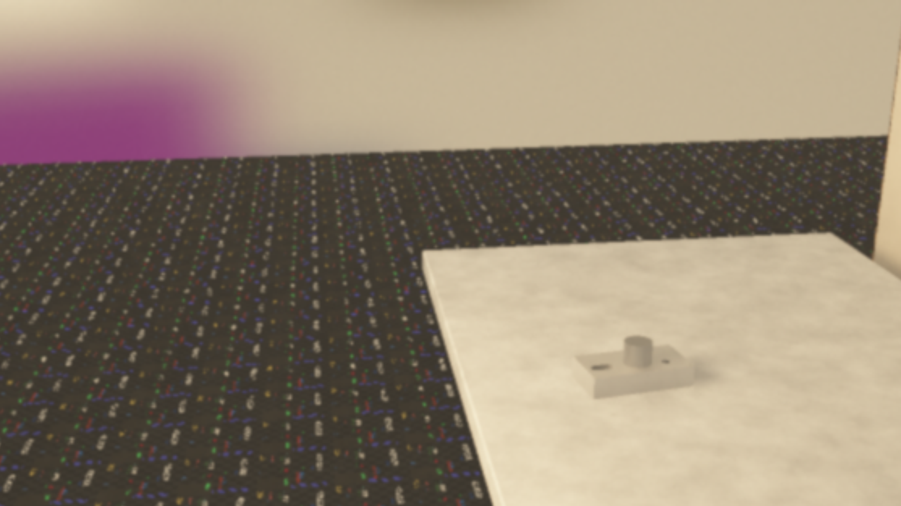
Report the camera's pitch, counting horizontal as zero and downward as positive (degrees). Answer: 18
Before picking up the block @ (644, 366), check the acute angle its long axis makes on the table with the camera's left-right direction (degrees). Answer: 16
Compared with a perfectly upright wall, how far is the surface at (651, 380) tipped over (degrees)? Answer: 1
